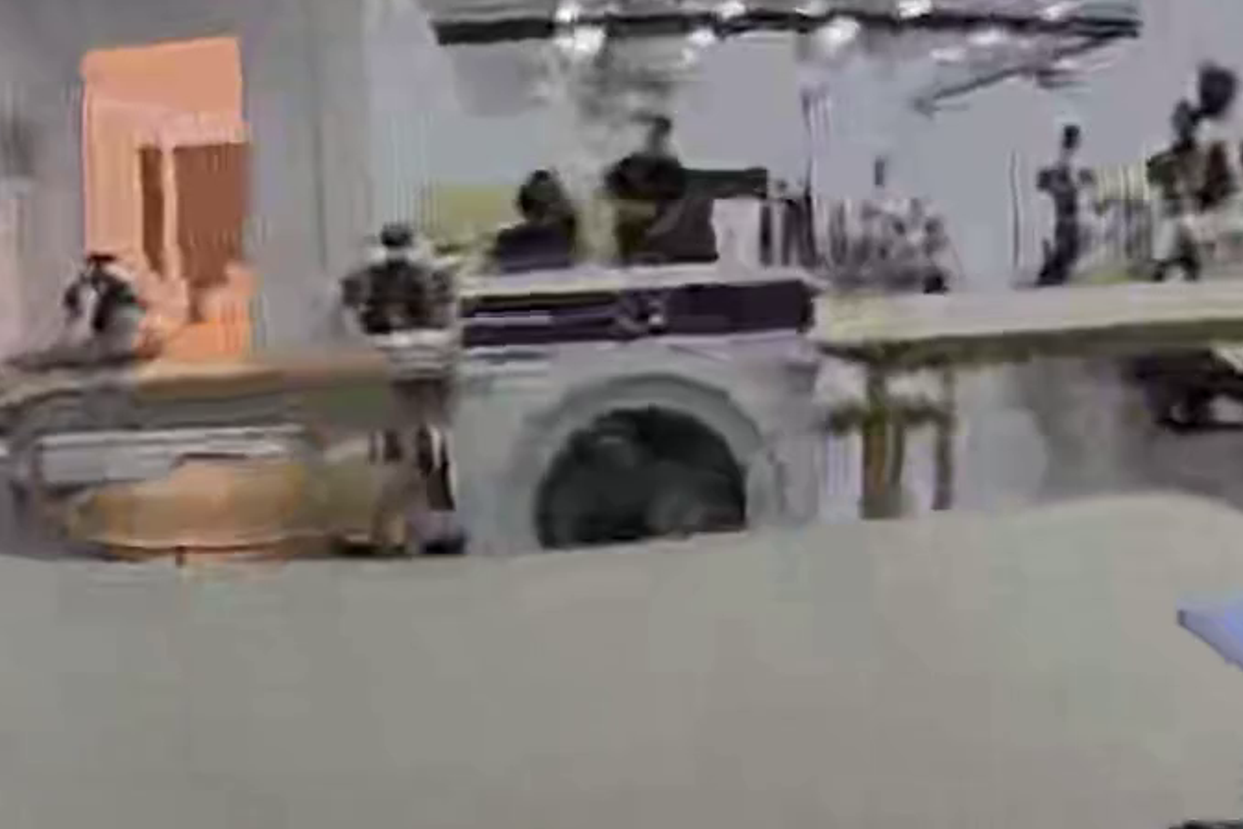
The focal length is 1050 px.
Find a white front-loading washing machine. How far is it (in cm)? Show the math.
Pixel: (621, 401)
Opposite edges: (451, 415), (818, 394)
Size in the image = √((818 − 451)² + (415 − 394)²) = 368 px
True size ≈ 59.1 cm
Depth = focal length × true size / size in the image = 1050 × 59.1 / 368 = 168.6 cm
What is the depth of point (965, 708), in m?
0.682
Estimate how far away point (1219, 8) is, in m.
5.523
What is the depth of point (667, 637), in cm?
88.6
